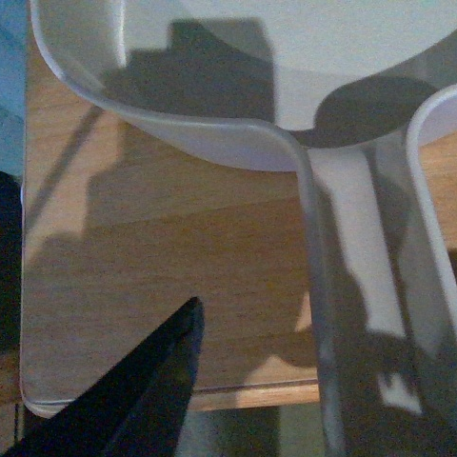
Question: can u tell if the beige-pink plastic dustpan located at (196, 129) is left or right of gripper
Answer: The beige-pink plastic dustpan located at (196, 129)? left.

